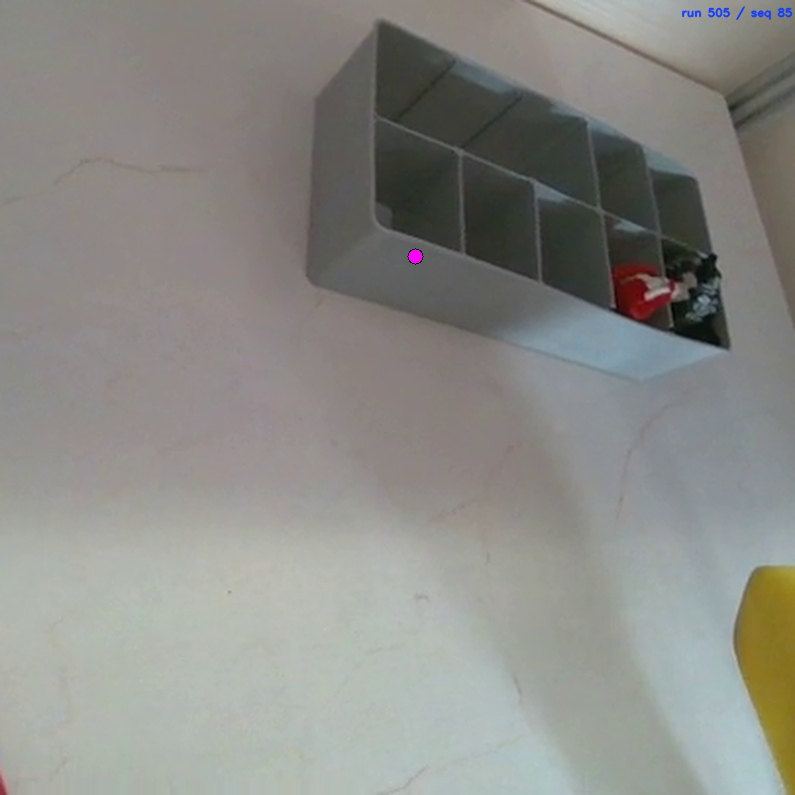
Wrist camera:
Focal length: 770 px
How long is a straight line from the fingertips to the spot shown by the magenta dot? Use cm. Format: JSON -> {"answer_cm": 35.6}
